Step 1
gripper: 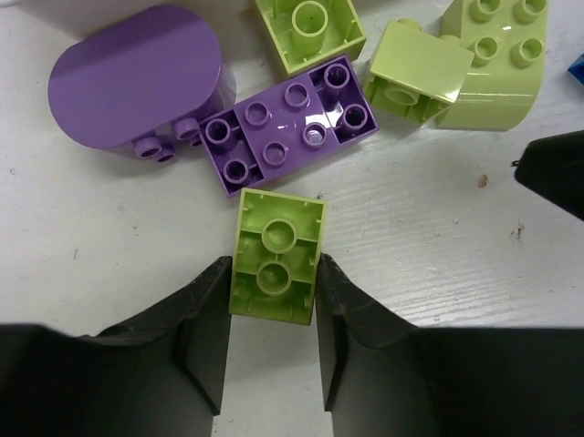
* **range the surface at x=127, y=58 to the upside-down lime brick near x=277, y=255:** 87 millimeters
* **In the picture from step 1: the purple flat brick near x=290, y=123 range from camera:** 134 millimeters
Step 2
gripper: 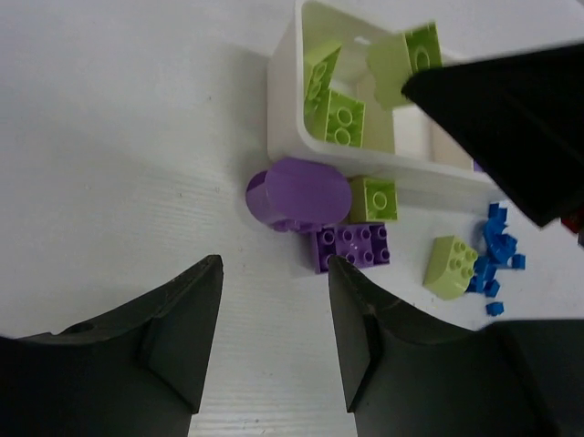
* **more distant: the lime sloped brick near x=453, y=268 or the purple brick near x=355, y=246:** The lime sloped brick
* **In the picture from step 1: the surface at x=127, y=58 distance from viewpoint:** 121 millimeters
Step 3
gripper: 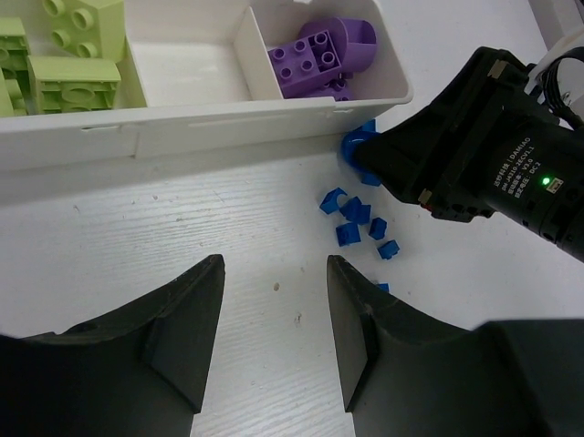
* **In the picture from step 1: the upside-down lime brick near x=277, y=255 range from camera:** 135 millimeters
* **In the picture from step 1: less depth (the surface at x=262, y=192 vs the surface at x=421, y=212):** The surface at x=262, y=192
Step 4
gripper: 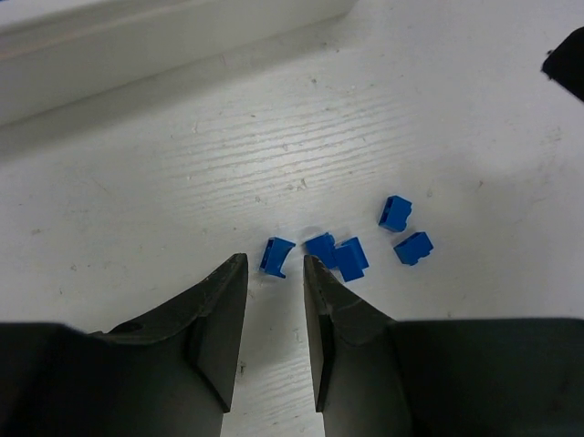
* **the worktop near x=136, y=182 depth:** 154 millimeters
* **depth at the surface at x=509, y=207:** 196 millimeters
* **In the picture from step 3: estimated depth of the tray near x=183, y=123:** 184 millimeters
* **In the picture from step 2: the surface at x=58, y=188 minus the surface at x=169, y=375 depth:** 98 millimeters
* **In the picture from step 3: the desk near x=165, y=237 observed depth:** 219 millimeters
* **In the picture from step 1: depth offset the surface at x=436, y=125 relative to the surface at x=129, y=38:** 32 millimeters
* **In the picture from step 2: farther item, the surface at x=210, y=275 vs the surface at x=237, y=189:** The surface at x=237, y=189
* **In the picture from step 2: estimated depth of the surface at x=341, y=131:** 252 millimeters
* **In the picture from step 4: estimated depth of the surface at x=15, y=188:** 143 millimeters
